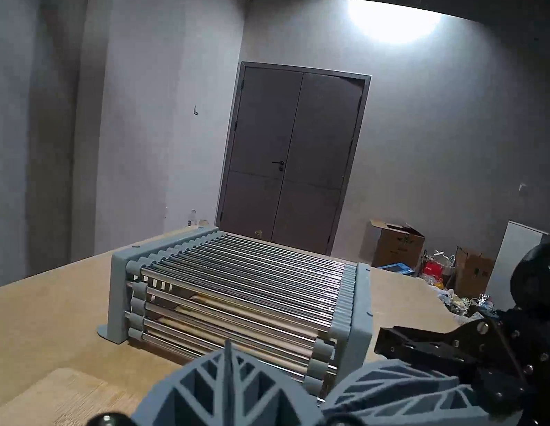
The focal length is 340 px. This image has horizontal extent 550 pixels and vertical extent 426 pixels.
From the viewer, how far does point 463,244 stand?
4.002m

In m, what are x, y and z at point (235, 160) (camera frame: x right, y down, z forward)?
(-0.508, -0.709, 4.472)

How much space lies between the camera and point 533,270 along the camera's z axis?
15.4 cm

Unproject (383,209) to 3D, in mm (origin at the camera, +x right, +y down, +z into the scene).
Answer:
(1318, -56, 4175)

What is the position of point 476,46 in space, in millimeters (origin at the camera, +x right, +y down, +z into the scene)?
(2341, -1952, 3849)

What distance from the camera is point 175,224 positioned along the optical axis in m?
3.406

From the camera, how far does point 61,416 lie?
0.172 m

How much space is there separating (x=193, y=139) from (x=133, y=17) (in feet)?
5.567

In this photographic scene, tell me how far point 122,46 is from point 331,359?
213.3 centimetres

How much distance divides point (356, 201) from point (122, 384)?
416.1 centimetres

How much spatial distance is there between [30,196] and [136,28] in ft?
3.853

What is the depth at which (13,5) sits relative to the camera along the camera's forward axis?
1.284m

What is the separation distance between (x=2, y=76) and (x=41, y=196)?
63.5 cm

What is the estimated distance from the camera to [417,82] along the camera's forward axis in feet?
13.181

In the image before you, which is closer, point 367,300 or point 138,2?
point 367,300

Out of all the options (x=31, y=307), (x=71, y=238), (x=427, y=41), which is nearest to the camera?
(x=31, y=307)

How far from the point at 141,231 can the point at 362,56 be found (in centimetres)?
332.8

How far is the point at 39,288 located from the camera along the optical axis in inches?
14.27

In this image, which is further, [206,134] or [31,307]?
[206,134]

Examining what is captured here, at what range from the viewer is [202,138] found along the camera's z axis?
3.752 meters

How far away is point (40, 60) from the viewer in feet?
4.964

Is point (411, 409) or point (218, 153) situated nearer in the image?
point (411, 409)

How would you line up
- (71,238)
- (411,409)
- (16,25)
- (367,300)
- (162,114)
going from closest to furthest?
(411,409) < (367,300) < (16,25) < (71,238) < (162,114)
